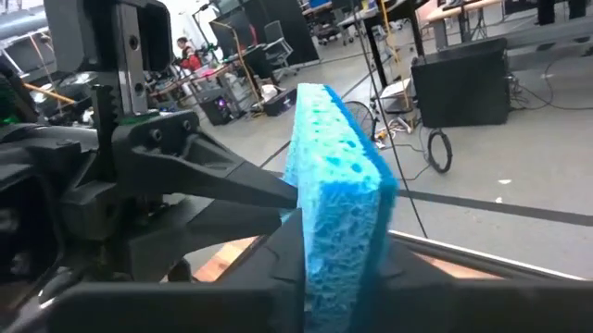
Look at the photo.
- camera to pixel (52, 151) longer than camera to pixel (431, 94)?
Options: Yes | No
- No
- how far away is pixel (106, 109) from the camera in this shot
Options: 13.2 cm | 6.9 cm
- 13.2 cm
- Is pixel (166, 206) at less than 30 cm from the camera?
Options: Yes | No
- Yes
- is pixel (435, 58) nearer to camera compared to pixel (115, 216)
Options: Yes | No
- No
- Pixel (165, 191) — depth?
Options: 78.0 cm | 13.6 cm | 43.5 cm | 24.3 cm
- 13.6 cm
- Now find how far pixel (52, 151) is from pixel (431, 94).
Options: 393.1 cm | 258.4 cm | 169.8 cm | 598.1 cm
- 258.4 cm
